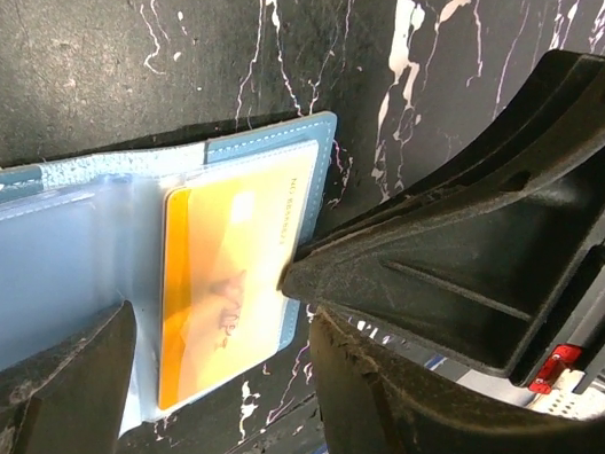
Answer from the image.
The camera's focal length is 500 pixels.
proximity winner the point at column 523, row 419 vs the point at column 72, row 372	The point at column 523, row 419.
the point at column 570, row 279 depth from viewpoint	0.161 m.
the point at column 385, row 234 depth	0.167 m.
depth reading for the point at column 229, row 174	0.144 m.
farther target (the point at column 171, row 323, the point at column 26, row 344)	The point at column 171, row 323.
